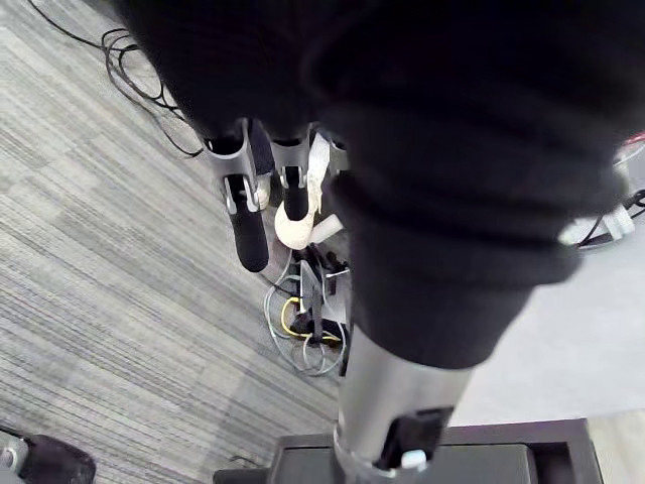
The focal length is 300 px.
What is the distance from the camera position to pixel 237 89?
6.9 cm

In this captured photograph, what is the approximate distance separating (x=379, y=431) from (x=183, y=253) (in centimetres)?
71.3

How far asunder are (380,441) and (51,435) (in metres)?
0.599

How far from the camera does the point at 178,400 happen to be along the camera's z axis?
0.564m

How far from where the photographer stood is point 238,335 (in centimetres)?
69.6

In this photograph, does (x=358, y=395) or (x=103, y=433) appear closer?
(x=358, y=395)

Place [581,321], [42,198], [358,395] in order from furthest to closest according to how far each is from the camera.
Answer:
[581,321], [42,198], [358,395]

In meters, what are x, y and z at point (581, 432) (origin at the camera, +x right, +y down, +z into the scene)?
(0.167, 0.120, 0.201)

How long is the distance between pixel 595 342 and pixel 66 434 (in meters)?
0.950

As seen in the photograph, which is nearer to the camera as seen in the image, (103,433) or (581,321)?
(103,433)

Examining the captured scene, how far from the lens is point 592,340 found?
61.7cm

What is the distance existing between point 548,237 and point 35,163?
81.0 centimetres

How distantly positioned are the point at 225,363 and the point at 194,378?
0.069 metres

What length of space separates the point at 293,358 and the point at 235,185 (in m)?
0.705

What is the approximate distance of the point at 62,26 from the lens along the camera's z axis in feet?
2.353

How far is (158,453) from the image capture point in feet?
1.678

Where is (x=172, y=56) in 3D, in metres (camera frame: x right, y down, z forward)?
(-0.033, -0.040, 0.062)

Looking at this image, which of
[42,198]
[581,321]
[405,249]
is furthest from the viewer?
[581,321]

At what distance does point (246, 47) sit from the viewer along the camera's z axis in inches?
2.18

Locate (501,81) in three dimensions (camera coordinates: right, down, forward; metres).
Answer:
(0.022, -0.022, 0.039)

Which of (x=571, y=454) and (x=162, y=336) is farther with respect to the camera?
(x=162, y=336)

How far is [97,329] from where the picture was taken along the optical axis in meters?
0.524

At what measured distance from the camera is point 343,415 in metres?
0.080
